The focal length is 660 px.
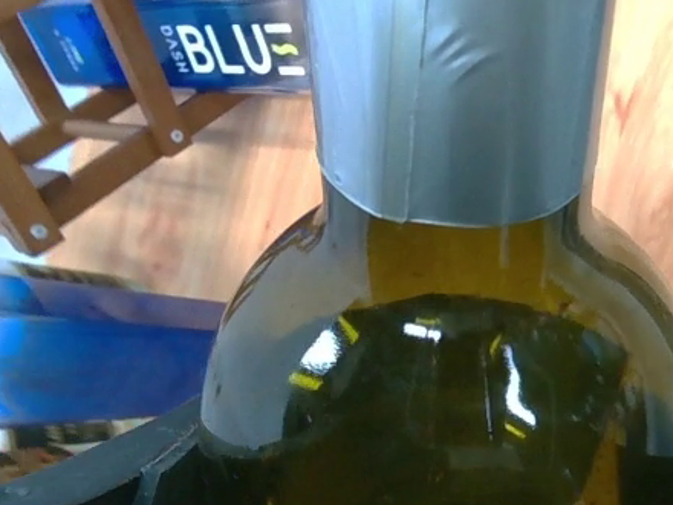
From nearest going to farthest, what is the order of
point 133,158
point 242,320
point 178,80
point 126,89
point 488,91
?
point 488,91, point 242,320, point 133,158, point 178,80, point 126,89

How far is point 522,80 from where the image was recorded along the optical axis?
6.3 cm

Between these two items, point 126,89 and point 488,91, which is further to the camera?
point 126,89

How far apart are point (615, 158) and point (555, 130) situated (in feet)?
1.061

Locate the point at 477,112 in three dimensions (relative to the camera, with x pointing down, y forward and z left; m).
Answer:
(-0.014, 0.065, -0.014)

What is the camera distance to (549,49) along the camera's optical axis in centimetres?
6.3

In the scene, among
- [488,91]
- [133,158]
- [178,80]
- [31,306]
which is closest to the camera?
[488,91]

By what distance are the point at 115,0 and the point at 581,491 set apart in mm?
403

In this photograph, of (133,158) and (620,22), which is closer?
(620,22)

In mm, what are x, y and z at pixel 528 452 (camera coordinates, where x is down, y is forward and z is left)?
(23, 71, -22)

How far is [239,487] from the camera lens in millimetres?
90

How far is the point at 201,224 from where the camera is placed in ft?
1.813

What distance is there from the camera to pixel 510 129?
65mm

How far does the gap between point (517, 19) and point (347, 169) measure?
0.92 inches

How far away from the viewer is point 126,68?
42.2cm

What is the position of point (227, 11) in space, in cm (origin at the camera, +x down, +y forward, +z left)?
(-13.9, 41.0, 6.1)

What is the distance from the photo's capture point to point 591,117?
0.228 ft

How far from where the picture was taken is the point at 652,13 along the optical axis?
0.359 metres

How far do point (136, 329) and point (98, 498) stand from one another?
312mm

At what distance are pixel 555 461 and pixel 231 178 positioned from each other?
486 mm

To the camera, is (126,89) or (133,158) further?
(126,89)

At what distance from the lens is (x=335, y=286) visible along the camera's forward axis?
0.259 feet

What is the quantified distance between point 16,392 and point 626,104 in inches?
13.72
